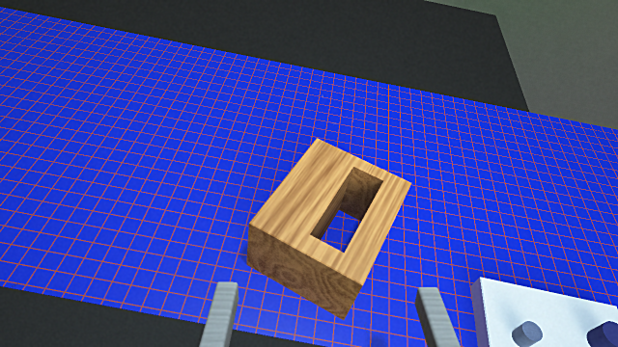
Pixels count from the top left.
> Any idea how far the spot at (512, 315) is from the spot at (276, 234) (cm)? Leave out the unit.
12.4
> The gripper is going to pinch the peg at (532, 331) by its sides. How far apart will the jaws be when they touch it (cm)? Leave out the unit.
0.9
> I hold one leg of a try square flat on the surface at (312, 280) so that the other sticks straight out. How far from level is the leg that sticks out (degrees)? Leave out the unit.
0
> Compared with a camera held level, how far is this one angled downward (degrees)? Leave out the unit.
48
